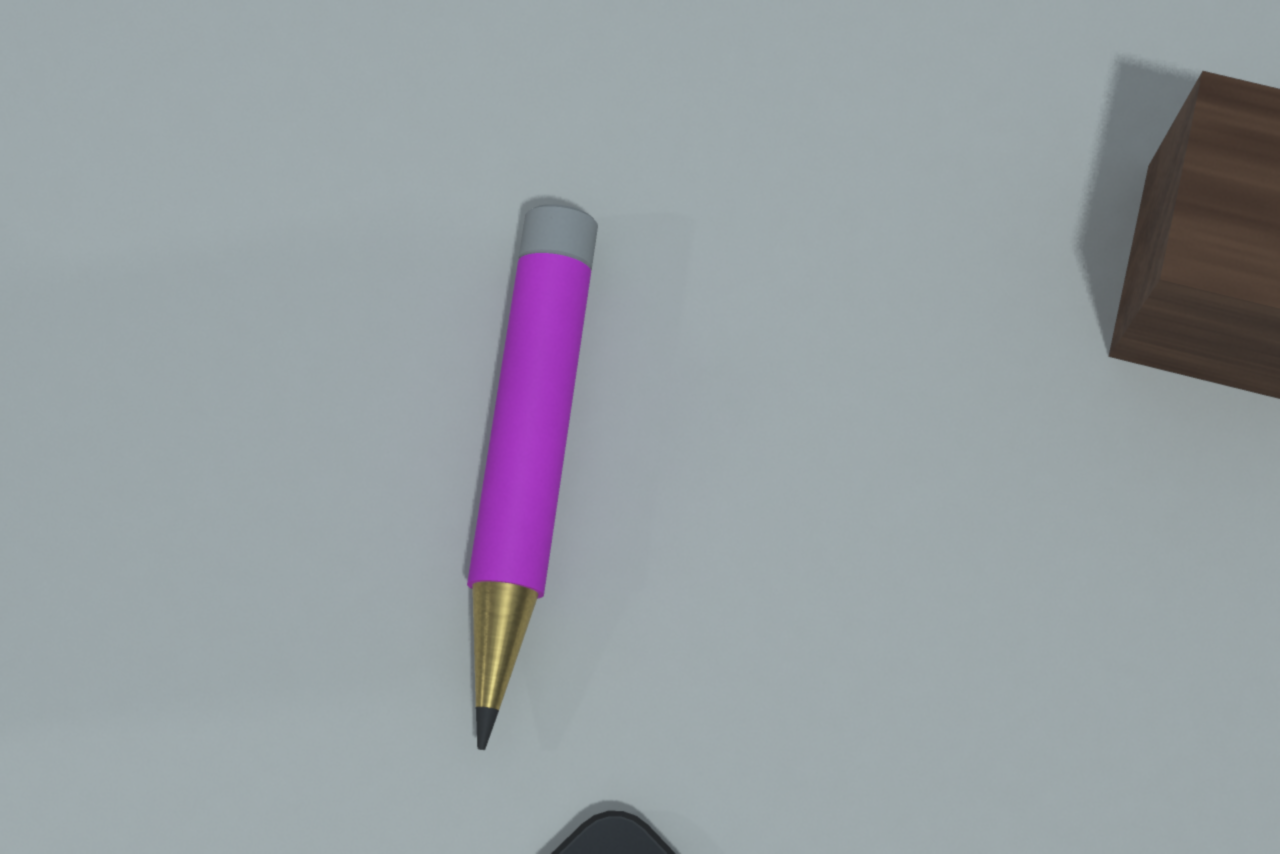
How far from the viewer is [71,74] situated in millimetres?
548

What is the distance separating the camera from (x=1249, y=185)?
18.92 inches

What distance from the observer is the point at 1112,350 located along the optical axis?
521mm

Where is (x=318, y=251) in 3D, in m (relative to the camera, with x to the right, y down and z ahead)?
(-0.082, -0.045, 0.534)

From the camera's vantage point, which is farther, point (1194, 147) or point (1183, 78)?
point (1183, 78)

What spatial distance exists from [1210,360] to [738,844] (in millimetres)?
165

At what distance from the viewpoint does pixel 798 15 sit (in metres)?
0.55

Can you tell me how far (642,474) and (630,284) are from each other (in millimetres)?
50

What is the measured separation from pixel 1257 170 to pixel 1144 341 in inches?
2.03

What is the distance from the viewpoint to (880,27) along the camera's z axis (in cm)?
55.3

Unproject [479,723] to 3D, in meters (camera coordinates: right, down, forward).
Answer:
(-0.038, 0.069, 0.487)

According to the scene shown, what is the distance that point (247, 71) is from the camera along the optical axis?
54.9 cm

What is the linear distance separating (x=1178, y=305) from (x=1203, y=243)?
1.6cm

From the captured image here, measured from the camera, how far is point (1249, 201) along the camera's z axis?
47.9 centimetres

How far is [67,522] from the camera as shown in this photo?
51.3cm

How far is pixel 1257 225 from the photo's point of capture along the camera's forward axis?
1.567ft

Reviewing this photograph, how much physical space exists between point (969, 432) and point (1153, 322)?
53 mm

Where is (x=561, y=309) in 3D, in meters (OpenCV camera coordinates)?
(-0.019, -0.029, 0.510)

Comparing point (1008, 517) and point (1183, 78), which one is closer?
point (1008, 517)

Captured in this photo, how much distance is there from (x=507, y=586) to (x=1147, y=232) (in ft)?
0.59
